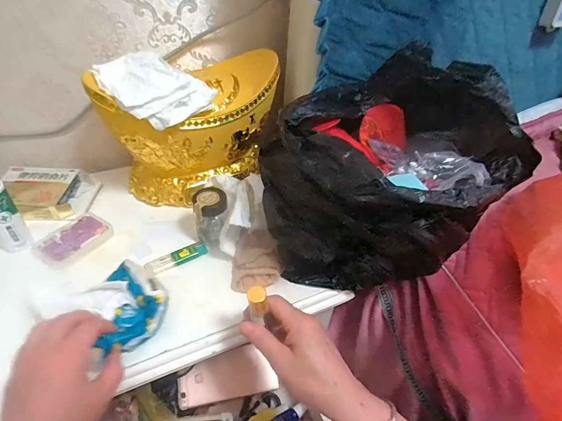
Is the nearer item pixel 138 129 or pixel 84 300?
pixel 84 300

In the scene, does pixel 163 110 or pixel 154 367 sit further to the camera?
pixel 163 110

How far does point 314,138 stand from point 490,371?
337mm

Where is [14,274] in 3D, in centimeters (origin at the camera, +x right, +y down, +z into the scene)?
(-33.6, 8.0, 41.7)

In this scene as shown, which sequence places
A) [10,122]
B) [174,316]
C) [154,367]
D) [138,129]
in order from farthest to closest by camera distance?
[10,122]
[138,129]
[174,316]
[154,367]

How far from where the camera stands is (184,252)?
0.461 metres

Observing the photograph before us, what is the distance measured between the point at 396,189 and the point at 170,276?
30.4cm

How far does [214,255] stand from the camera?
476 mm

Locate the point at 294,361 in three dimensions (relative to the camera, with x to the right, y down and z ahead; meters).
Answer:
(0.012, 0.140, 0.318)

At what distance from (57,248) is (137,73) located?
266mm

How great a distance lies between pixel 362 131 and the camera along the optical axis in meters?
0.494

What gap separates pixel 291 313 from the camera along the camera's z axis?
0.338m

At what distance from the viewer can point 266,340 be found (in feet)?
1.095

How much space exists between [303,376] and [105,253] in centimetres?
31.1

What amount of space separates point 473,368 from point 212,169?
0.450 metres

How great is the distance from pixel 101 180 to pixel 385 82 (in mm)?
488

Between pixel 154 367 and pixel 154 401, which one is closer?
pixel 154 367

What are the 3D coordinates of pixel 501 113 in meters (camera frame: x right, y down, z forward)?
(0.266, -0.118, 0.425)

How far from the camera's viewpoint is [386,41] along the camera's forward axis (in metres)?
0.504

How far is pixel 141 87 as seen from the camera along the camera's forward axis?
0.437 metres

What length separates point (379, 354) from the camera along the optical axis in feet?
1.685

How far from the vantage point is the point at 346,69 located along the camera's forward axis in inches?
19.96

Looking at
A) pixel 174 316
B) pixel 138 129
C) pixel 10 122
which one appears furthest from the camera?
pixel 10 122
